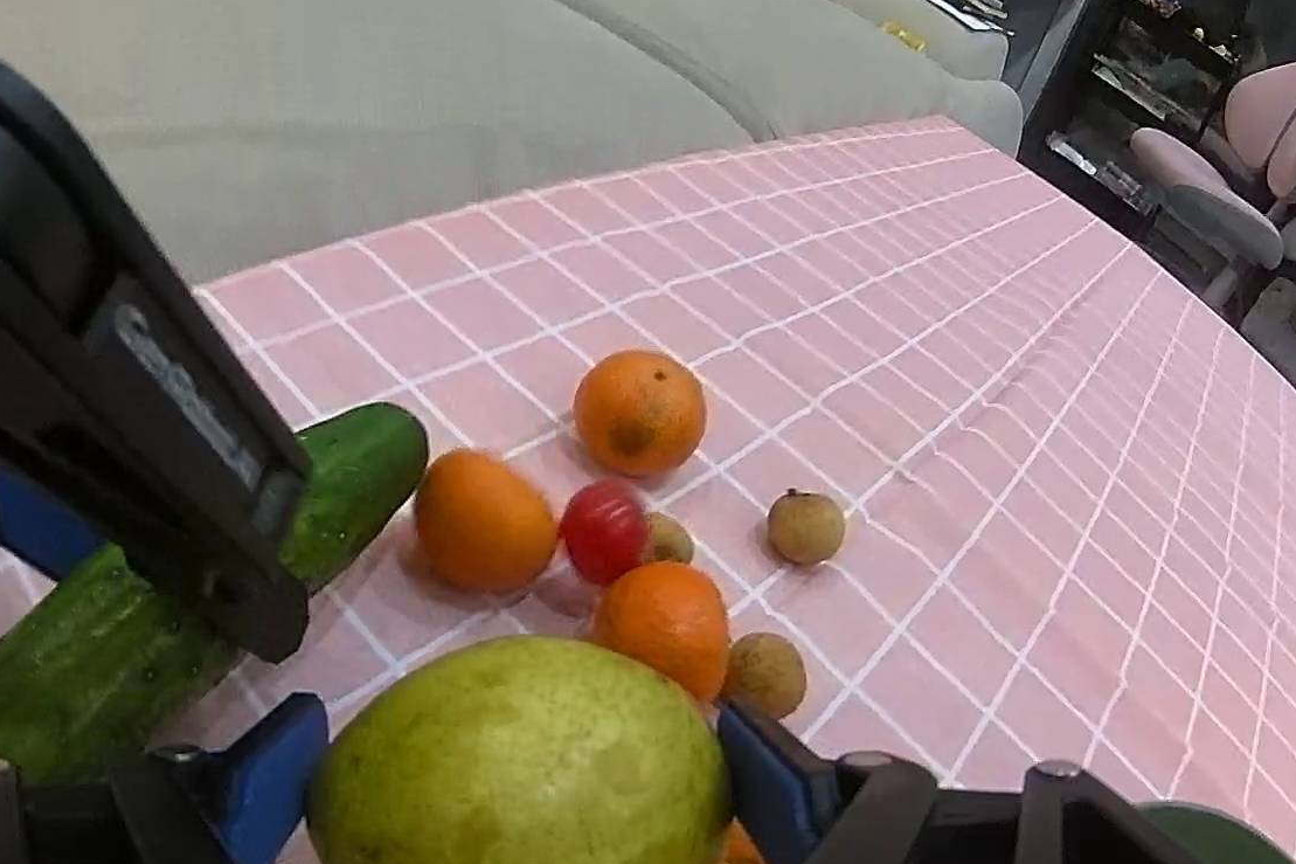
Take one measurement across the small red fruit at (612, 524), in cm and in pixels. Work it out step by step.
Physical size ≈ 2.6 cm
Opposite edges: (566, 557), (641, 504)
Apparent size = sqrt((641 - 566)^2 + (557 - 504)^2) = 92 px
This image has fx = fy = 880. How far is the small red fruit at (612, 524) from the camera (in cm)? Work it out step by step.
Distance = focal length * physical size / apparent size = 880 * 2.6 / 92 = 24.9 cm
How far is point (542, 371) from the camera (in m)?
0.35
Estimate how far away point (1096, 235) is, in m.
0.74
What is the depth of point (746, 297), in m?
0.43
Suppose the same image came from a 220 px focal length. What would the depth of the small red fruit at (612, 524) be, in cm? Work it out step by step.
Distance = focal length * physical size / apparent size = 220 * 2.6 / 92 = 6.2 cm
